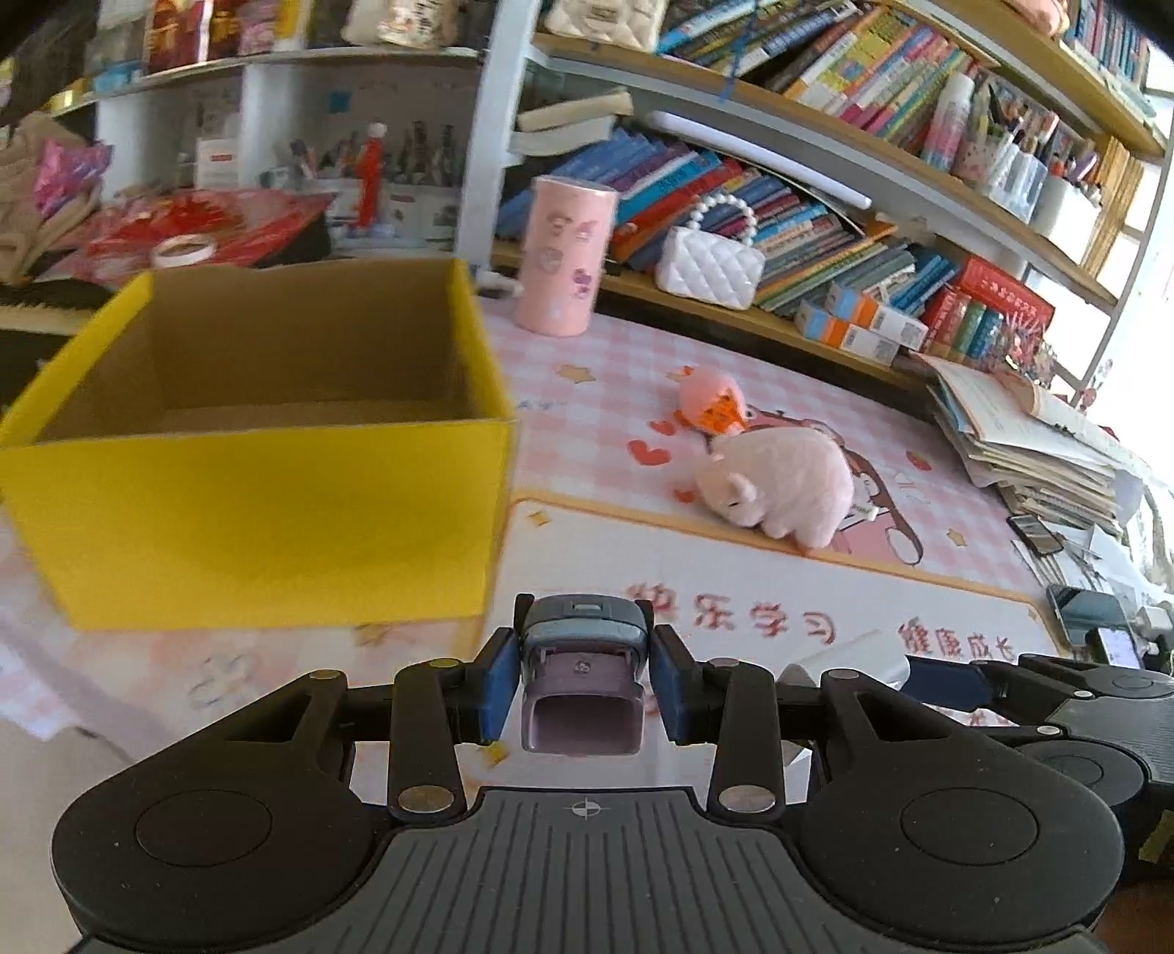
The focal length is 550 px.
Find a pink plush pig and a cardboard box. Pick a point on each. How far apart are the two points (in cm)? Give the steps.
Pink plush pig: at (780, 478), depth ≈ 34.2 cm
Cardboard box: at (279, 445), depth ≈ 17.3 cm
Difference across the image ≈ 23.6 cm
Depth difference = 34.2 − 17.3 = 16.9 cm
Total distance = √(difference across the image² + depth difference²) = √(23.6² + 16.9²) = 29.0 cm
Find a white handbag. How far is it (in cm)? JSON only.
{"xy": [703, 266], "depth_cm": 61.9}
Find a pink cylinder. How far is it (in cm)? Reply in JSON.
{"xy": [572, 216], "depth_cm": 48.0}
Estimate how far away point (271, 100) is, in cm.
56.9
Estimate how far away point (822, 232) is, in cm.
62.9
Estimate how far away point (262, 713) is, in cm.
7.5
